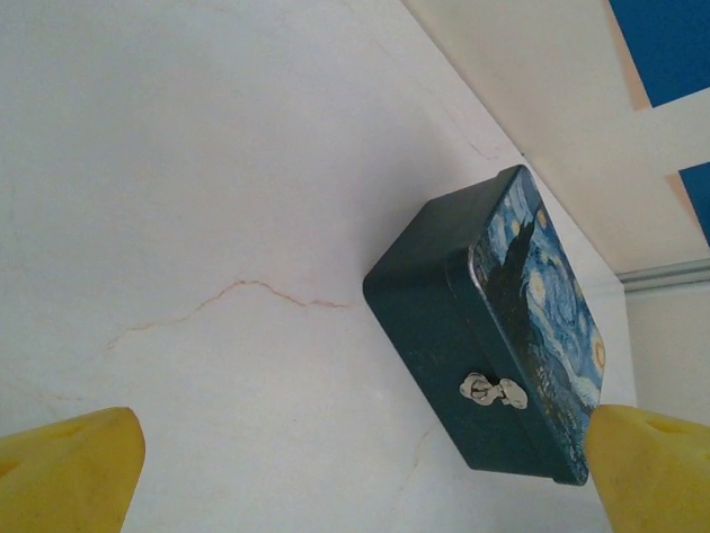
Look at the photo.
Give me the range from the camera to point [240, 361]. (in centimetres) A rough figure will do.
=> about 20 cm
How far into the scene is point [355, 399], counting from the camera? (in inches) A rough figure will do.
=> about 10 in
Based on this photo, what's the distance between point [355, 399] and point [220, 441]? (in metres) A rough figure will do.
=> about 0.08 m
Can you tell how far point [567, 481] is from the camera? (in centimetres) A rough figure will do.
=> about 27 cm
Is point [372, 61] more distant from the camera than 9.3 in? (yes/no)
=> yes
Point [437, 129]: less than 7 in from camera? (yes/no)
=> no
